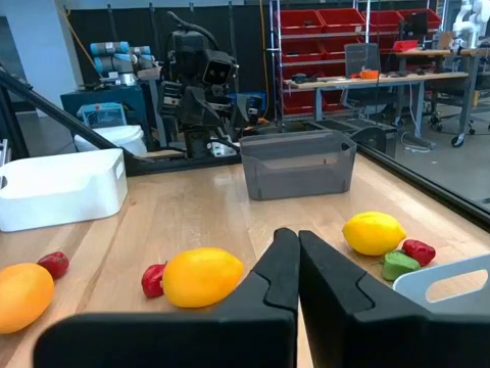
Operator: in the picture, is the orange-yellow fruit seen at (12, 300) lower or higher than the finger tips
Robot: The orange-yellow fruit seen at (12, 300) is lower in the picture.
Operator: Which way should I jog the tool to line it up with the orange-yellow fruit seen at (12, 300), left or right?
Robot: Confirmed: left.
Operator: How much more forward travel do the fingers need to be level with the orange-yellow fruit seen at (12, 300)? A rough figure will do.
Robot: About 0.15 metres along the axis.
